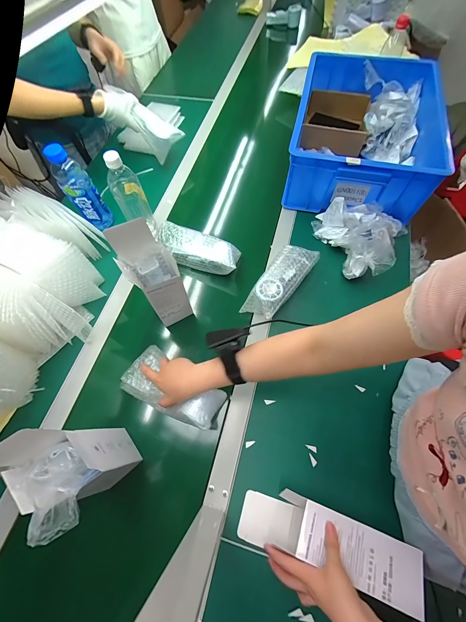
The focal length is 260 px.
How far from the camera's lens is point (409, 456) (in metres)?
0.34

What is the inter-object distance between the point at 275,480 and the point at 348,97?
1040 millimetres

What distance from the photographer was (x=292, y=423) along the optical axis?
0.50 m

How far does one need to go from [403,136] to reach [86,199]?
2.787 ft

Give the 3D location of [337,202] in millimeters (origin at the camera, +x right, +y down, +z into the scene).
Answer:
(259, -268, 640)

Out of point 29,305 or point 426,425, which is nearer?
point 426,425

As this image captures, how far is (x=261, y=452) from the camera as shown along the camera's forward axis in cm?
47.4

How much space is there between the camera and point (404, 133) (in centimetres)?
70.3

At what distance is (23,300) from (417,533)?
750 mm

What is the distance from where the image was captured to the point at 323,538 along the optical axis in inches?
14.37

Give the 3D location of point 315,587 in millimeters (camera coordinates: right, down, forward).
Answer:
(104, 349, 327)

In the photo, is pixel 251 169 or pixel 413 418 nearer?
pixel 413 418

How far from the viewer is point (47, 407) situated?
528 millimetres

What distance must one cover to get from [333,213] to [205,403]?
1.778 ft

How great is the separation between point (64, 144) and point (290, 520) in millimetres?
1081

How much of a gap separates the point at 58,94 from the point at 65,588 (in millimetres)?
1104

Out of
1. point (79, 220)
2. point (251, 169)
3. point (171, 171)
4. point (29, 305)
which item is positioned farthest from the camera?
point (251, 169)

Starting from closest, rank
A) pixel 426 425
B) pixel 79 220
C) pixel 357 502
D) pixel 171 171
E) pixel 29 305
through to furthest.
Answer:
pixel 426 425
pixel 357 502
pixel 29 305
pixel 79 220
pixel 171 171

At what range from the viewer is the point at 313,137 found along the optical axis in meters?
0.79

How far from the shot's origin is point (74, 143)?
30.33 inches

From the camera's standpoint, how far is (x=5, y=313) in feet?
1.52

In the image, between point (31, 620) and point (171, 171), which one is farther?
point (171, 171)

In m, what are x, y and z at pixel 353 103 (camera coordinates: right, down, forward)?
(0.367, -0.631, 0.787)
